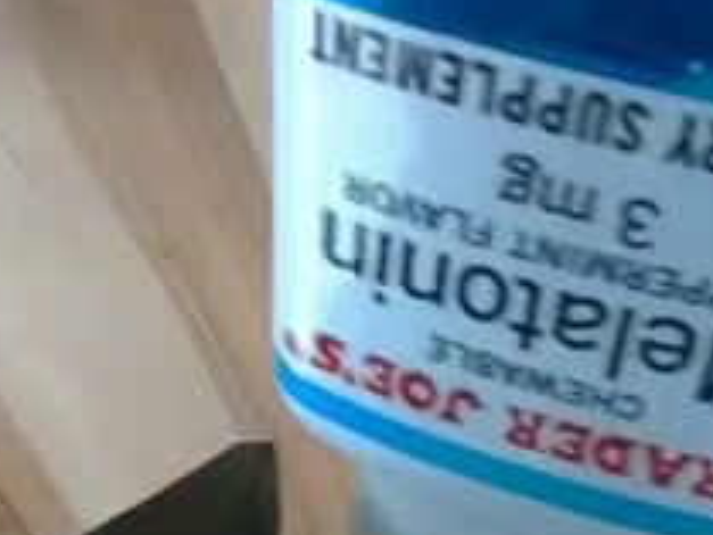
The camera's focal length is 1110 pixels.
Camera-to-white medicine bottle at (711, 97) range?
(A) 21 cm (B) 6 cm (C) 11 cm (D) 3 cm

B

Tell which is farther away: the point at (380, 274) or the point at (257, 83).
(A) the point at (380, 274) (B) the point at (257, 83)

B

The point at (701, 298) to the point at (107, 281), how far?
(A) 19 cm (B) 9 cm

B

